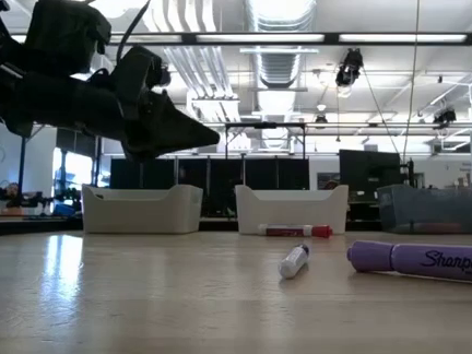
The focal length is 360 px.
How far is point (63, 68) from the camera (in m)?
0.391
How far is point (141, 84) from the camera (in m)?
0.316
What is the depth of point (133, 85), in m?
0.314
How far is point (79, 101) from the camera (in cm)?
36.5
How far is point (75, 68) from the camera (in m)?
0.389
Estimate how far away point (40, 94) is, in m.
0.358
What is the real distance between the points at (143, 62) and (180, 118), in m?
0.087
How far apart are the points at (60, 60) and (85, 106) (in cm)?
5.9
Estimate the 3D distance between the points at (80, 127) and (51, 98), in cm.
3.7
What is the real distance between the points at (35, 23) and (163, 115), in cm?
16.9
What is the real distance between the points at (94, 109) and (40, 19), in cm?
11.4
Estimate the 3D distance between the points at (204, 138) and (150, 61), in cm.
10.8
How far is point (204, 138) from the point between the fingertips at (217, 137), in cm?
1.8
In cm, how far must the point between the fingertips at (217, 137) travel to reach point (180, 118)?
4.7
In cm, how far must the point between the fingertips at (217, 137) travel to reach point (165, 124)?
6.1
